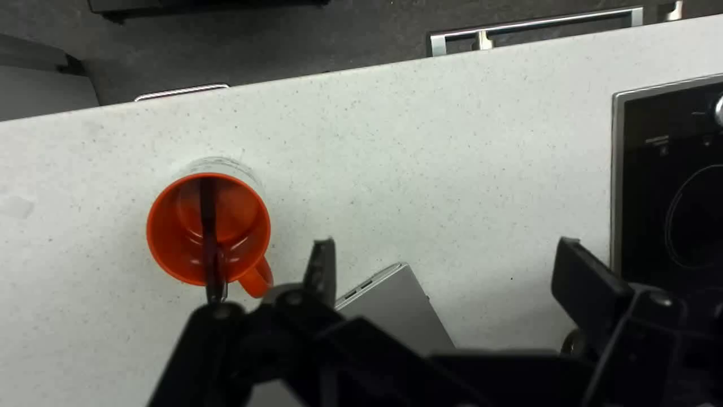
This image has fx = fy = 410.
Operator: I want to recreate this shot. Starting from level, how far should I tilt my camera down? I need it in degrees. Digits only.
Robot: 70
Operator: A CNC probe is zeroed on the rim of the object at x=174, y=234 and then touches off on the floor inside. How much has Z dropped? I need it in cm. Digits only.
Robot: 9.0
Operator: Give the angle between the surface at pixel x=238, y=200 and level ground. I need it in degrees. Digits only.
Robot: 5
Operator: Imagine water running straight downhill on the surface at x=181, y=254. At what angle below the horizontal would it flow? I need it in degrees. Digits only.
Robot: 87
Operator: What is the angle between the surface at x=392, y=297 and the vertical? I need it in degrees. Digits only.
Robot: 87
